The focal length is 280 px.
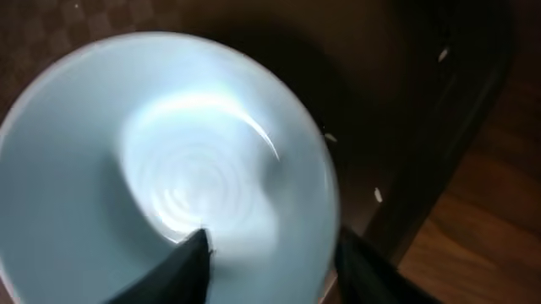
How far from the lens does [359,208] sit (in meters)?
0.137

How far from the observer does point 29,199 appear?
0.107 m

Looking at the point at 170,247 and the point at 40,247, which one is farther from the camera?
the point at 170,247

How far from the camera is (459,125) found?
131 mm

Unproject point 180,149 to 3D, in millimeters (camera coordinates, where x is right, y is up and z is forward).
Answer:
(-42, 0, 132)

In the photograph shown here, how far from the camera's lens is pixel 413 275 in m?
0.136

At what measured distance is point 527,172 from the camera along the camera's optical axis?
12.9 centimetres

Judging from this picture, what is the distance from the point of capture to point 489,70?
5.05 inches

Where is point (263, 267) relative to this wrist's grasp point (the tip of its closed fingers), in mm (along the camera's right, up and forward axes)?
(-2, -19, 31)

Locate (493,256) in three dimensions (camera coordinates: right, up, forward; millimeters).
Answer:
(110, -51, 132)

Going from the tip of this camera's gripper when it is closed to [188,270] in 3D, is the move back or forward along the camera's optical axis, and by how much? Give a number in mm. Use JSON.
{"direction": "back", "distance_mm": 19}

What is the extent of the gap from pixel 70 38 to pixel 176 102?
0.081 m

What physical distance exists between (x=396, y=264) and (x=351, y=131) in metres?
0.071

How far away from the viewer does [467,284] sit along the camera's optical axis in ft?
0.439

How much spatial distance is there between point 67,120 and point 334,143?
119mm

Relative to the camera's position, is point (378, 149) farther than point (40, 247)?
Yes

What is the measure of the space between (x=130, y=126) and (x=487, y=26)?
173 millimetres

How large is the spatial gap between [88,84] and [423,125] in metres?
0.150

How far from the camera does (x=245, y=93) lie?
0.118 meters

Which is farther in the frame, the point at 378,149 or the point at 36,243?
the point at 378,149

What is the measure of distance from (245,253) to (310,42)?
10.7 centimetres

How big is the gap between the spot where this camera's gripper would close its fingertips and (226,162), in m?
0.050

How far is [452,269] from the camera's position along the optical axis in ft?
0.441

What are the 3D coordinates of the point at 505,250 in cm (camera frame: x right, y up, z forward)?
(11.5, -4.8, 13.2)

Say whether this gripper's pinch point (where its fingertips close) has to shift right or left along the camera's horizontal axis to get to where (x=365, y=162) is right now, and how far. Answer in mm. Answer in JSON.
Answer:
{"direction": "right", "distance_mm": 48}
